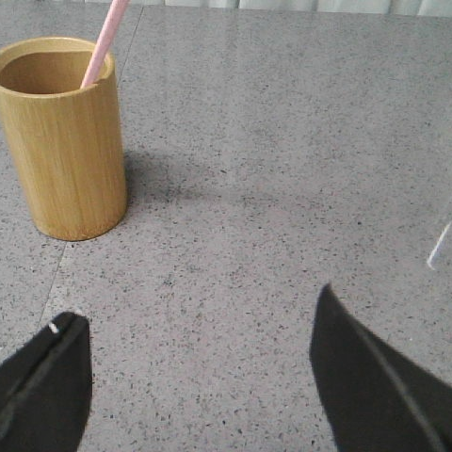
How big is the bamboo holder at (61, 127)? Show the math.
True span ~ 14.9 cm
Edges: (40, 38), (103, 232)
Span in the image = sqrt((103 - 40)**2 + (232 - 38)**2) = 204 px
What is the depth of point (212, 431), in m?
0.273
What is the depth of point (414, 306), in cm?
33.4
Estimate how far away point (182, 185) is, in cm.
41.9
